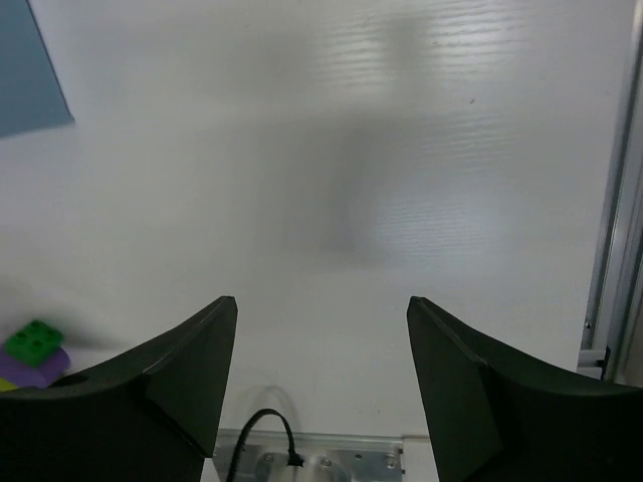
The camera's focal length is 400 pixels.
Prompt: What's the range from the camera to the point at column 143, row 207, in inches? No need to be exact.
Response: 12 in

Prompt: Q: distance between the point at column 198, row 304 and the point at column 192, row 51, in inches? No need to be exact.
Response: 8 in

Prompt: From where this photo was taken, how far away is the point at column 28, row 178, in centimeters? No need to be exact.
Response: 31 cm

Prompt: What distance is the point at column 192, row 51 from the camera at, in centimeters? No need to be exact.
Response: 25 cm

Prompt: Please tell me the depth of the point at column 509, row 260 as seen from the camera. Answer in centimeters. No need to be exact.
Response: 28 cm

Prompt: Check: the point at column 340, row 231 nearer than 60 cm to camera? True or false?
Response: True

